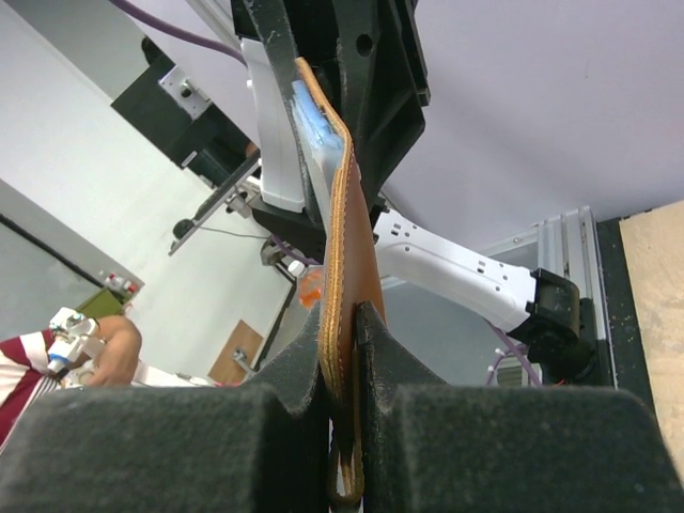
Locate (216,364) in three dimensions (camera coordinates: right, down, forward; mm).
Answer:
(-853, 661, 2689)

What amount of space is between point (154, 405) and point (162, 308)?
2.784 m

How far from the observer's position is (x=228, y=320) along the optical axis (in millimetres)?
2859

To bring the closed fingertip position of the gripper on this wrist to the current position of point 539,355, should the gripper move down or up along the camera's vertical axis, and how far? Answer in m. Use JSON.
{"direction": "down", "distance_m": 0.096}

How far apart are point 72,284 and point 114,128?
1.010 meters

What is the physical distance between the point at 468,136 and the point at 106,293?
234.2cm

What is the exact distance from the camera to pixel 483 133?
2.202 ft

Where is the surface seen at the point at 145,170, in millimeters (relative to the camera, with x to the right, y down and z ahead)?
(-1320, -595, 2708)

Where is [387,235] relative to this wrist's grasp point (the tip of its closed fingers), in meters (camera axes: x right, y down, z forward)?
(0.043, -0.045, 0.310)

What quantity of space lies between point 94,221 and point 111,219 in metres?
0.094

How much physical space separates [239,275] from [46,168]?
130.5 centimetres

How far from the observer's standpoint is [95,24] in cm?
263.8

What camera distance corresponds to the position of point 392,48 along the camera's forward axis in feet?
0.699

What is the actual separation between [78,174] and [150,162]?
445 millimetres

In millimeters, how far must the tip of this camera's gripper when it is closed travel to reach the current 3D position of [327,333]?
55

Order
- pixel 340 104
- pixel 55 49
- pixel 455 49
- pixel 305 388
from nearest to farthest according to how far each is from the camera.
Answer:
pixel 305 388
pixel 340 104
pixel 455 49
pixel 55 49

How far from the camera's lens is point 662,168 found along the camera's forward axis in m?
0.612

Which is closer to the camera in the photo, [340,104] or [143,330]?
[340,104]

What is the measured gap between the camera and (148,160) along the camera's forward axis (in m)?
2.735

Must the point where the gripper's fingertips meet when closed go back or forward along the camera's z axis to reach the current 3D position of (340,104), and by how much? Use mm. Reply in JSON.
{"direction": "forward", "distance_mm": 54}

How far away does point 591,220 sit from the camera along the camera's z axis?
0.691m

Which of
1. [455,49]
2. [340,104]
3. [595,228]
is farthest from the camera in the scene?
[595,228]

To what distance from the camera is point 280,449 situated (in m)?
0.041

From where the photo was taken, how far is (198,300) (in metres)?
2.744

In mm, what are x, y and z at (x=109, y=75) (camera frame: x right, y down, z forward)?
(-1522, -1186, 2633)

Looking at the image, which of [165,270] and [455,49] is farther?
[165,270]

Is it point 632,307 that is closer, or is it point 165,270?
point 632,307
